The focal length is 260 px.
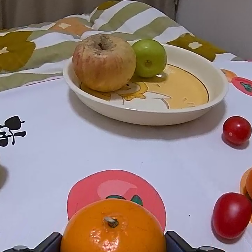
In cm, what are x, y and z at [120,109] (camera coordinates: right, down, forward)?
(-0.5, -1.5, 24.3)

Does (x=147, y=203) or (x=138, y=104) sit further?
(x=138, y=104)

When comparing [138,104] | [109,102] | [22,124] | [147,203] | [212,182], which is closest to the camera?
[147,203]

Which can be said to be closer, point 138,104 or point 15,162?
point 15,162

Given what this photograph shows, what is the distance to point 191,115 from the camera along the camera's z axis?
0.836 ft

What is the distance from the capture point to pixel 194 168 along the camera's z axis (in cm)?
23.5

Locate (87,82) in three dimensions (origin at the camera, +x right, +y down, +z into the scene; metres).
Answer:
(-0.044, -0.051, 0.299)

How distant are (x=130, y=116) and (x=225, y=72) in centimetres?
24.5

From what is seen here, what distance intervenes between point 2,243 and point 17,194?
0.046 meters

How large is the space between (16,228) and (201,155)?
0.180 m

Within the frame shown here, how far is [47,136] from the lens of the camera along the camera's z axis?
0.853 ft

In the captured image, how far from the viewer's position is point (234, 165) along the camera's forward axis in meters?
0.241

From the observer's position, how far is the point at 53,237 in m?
0.124

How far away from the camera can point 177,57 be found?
15.16 inches

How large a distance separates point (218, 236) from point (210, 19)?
127.7 cm

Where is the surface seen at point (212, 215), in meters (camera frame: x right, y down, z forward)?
(0.070, 0.070, 0.193)

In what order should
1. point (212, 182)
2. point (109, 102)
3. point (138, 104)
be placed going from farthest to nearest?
point (138, 104) > point (109, 102) > point (212, 182)

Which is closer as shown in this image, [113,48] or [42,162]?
[42,162]

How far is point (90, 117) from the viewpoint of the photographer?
0.288 metres

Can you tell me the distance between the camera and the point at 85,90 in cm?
31.4

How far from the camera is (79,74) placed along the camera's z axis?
0.296m

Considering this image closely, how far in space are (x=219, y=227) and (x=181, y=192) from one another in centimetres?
4.9

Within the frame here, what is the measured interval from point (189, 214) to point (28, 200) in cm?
13.1
